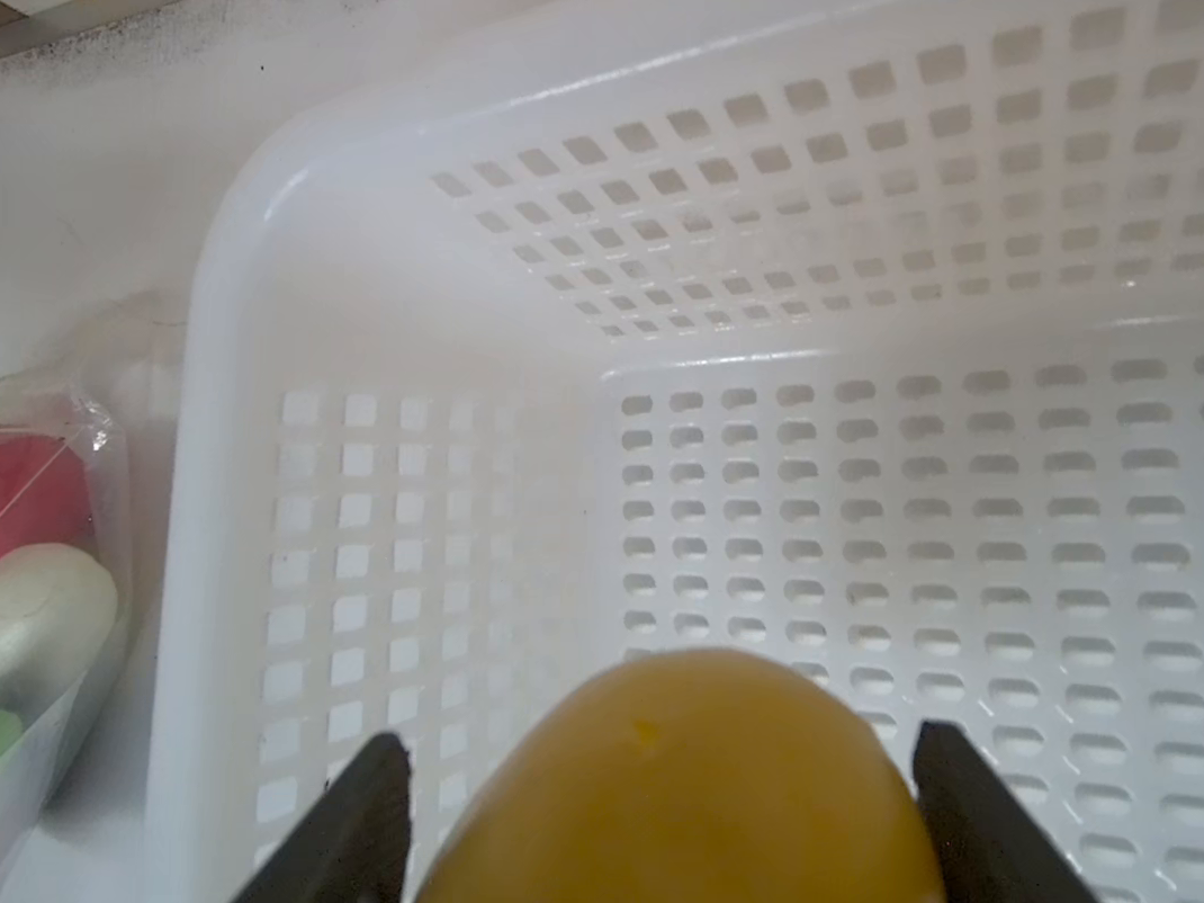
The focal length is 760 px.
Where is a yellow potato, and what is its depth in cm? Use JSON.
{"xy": [688, 872], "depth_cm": 6.8}
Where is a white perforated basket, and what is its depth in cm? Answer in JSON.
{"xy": [1033, 298], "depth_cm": 17.4}
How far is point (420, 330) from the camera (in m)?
0.18
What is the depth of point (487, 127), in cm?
13.7
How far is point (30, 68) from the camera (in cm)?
41.3
